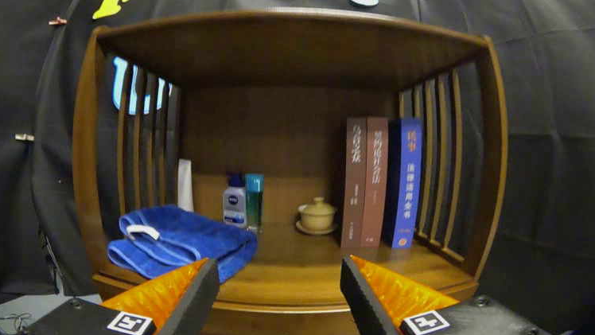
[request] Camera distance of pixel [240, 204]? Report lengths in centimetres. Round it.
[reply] Approx. 56 cm
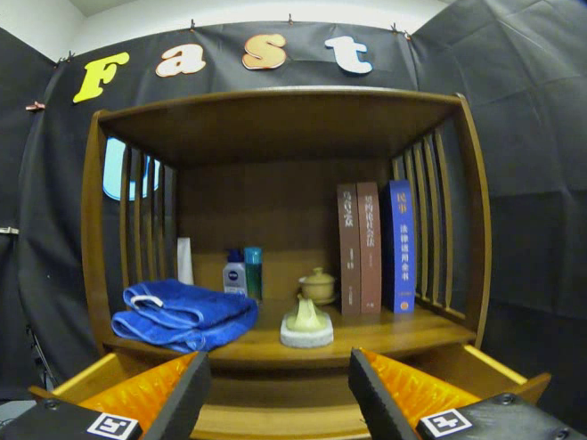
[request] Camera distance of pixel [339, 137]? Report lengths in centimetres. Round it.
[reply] Approx. 53 cm
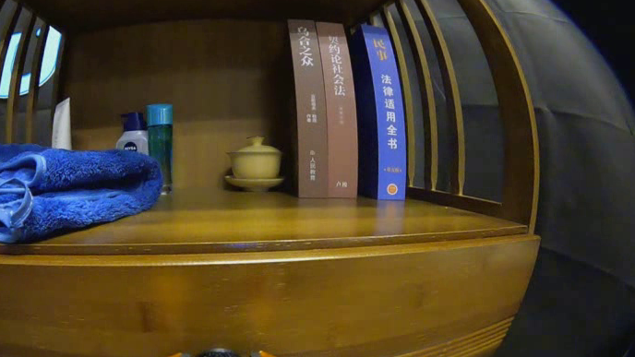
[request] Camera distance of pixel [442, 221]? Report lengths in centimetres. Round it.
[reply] Approx. 23 cm
